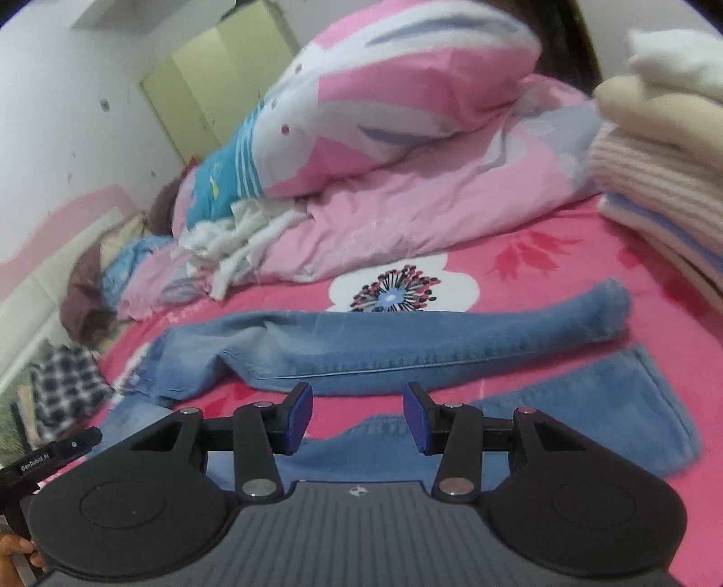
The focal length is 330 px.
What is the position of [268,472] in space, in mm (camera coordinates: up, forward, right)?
(-34, 63, -19)

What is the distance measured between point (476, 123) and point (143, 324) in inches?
39.59

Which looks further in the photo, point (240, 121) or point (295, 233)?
point (240, 121)

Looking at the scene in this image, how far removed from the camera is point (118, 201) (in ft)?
4.398

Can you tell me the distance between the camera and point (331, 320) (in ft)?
1.518

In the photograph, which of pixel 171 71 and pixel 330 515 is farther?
pixel 171 71

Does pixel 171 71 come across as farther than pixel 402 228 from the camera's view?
Yes

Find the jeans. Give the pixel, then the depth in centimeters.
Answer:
[407,343], 36.2 centimeters

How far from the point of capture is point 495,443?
0.087 meters

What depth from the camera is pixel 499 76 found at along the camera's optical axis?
45.6 cm

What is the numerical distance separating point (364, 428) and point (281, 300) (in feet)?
1.134

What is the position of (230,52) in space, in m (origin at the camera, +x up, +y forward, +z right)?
(1.595, 1.540, -0.796)

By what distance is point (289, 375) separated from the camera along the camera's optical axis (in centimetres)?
41.7

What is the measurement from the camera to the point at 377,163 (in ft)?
2.108

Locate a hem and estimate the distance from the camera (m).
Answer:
[615, 307], 0.230 m

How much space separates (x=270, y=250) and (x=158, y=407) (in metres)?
0.372

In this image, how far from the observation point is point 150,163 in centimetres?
171.6

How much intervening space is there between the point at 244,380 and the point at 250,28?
2140mm

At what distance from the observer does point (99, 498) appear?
0.040 metres
